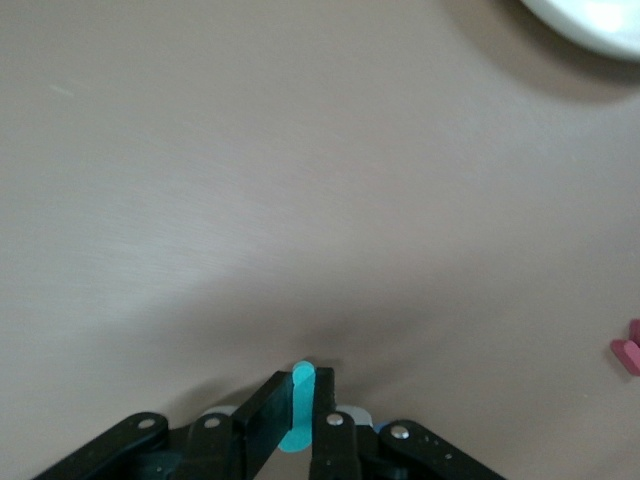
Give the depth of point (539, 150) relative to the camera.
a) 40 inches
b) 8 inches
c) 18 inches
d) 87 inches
b)
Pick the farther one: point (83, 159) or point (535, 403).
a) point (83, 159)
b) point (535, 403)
b)
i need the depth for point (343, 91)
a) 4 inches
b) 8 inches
b)
